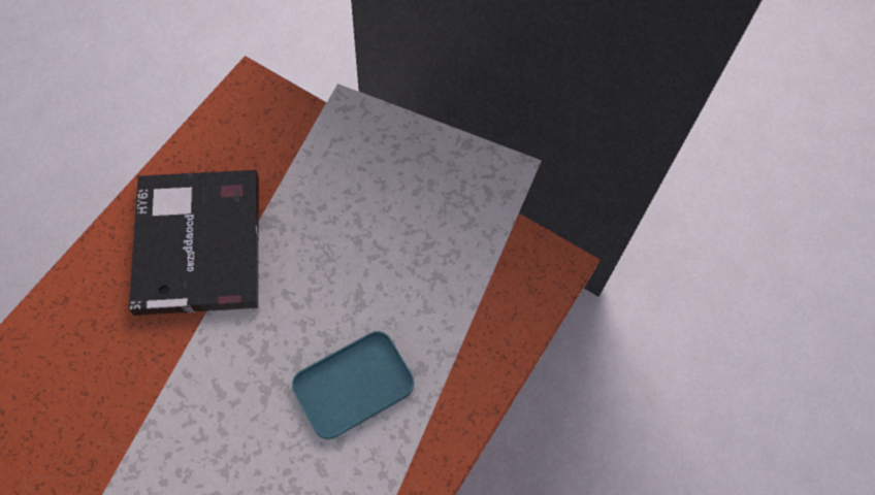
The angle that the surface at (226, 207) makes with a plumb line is 90°.
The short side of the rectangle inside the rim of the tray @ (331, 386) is 0.076 m.
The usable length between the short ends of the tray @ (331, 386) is 0.113 m.
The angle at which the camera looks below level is 65°.
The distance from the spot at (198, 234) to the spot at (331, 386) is 0.228 m.
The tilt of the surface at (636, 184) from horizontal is 90°.
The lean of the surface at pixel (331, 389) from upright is 90°.
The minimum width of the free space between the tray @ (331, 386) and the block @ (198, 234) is 0.090 m.
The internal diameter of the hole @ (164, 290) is 0.011 m.
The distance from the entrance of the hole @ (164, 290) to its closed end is 0.006 m.
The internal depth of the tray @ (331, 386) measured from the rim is 0.010 m.
